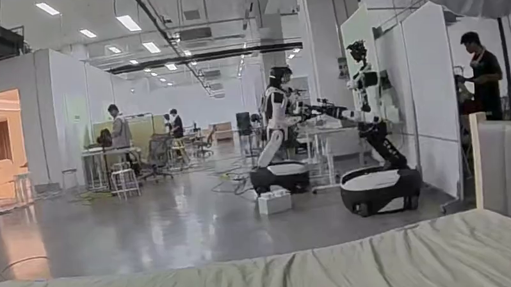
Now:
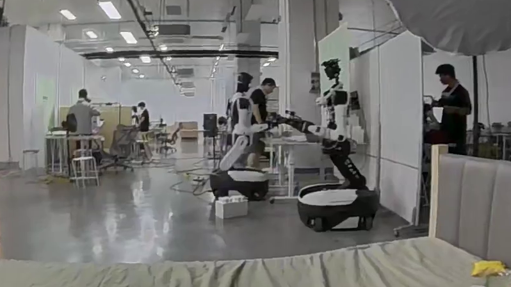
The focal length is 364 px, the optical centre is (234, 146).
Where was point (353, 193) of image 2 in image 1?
[395, 174]
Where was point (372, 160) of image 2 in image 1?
[410, 138]
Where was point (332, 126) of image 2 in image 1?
[366, 109]
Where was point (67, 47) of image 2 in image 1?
[92, 65]
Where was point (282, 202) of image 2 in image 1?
[324, 191]
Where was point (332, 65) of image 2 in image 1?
[358, 47]
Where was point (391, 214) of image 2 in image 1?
[436, 190]
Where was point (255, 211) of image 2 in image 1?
[299, 203]
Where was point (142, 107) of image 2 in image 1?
[174, 114]
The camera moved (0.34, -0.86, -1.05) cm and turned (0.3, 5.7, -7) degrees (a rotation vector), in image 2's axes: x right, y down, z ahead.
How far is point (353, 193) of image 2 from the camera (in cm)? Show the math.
In image 1: (395, 174)
Lens distortion: too large to triangulate
Depth: about 307.9 cm
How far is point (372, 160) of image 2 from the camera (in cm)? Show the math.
In image 1: (410, 138)
Lens distortion: too large to triangulate
Depth: about 390.5 cm
